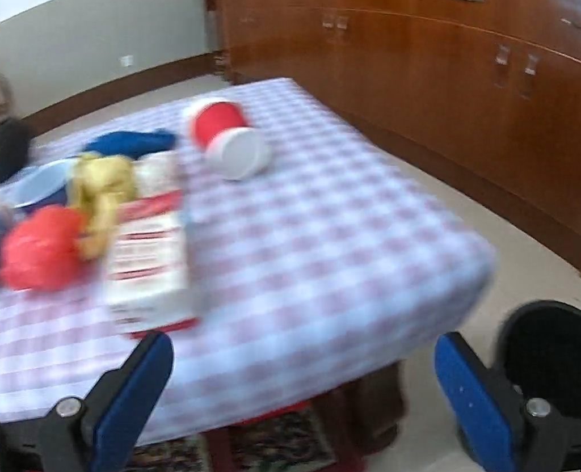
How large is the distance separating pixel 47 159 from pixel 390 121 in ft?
3.67

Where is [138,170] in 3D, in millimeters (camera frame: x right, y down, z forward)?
(-140, -60, 295)

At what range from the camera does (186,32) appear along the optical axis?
7.548ft

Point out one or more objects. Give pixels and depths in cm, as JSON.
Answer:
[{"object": "patterned rug", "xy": [225, 466], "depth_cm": 41.2}, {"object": "crumpled red bag", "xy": [41, 248], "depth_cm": 20.2}, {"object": "black bin", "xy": [560, 364], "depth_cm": 44.1}, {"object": "yellow wrapper", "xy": [103, 194], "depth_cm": 28.1}, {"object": "long wooden sideboard", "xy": [452, 80], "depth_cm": 89.7}, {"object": "blue cloth", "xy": [129, 143], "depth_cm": 35.3}]

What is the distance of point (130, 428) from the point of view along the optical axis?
0.07 m

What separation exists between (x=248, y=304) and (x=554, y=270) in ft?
3.15

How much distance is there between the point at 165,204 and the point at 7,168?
41.4 centimetres

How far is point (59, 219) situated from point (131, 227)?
6.1 centimetres

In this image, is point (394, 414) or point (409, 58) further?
point (409, 58)

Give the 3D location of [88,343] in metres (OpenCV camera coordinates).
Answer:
(-0.133, 0.070, 0.193)

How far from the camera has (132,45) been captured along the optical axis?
7.026 ft

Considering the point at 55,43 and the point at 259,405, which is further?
the point at 55,43

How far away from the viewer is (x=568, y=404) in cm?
40.4

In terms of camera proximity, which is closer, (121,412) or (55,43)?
(121,412)

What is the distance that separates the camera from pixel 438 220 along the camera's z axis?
0.843ft

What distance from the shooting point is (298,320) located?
0.660ft

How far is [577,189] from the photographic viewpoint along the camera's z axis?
68.1 cm

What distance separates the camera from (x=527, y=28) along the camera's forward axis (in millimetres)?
611
